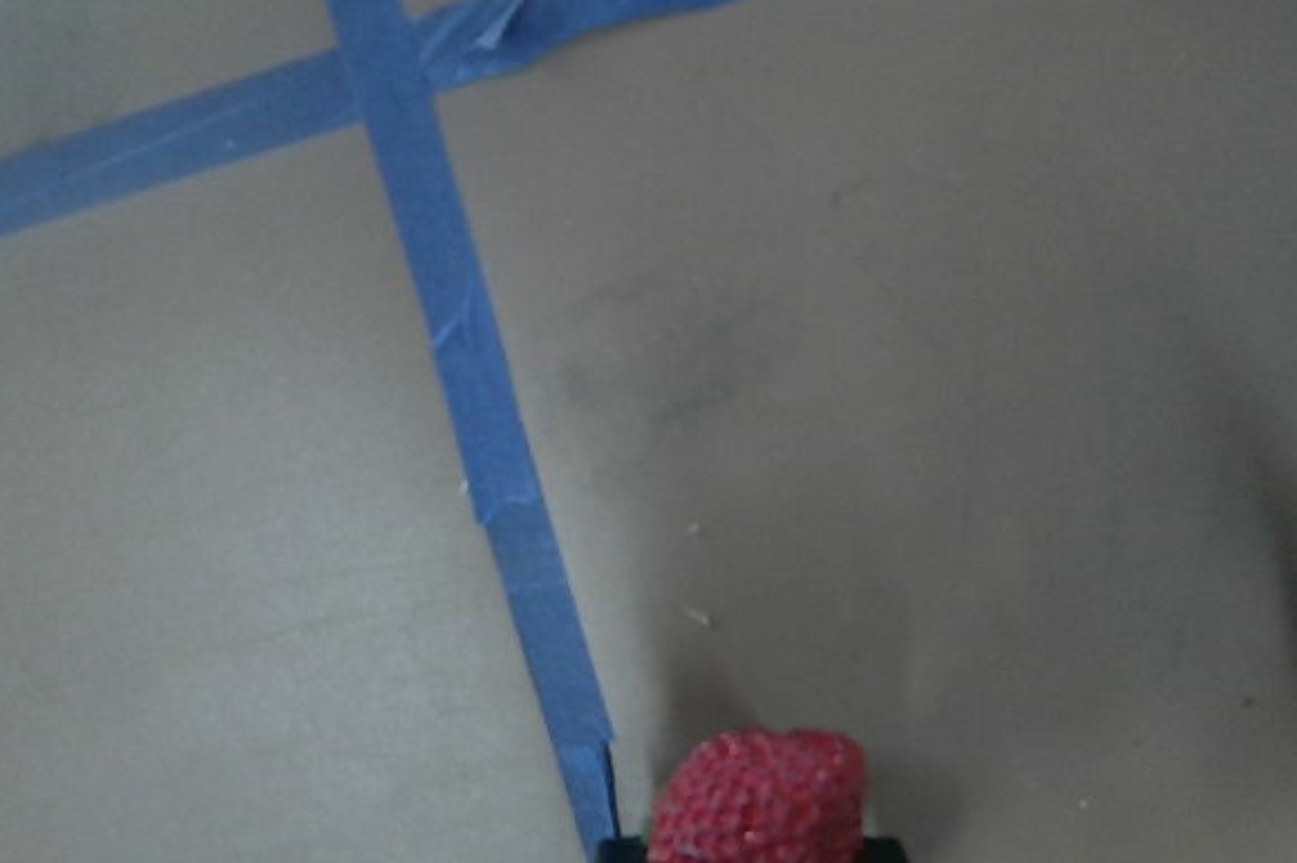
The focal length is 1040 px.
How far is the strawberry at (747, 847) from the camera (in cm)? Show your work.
Real span ≈ 3.0 cm
Edges: (649, 847), (862, 847)
Span in pixels = 862 - 649 = 213 px
Depth = focal length · real span / span in pixels = 1040 · 3.0 / 213 = 14.6 cm
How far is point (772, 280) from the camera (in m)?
0.14
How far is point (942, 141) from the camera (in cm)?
13.8
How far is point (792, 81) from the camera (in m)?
0.14
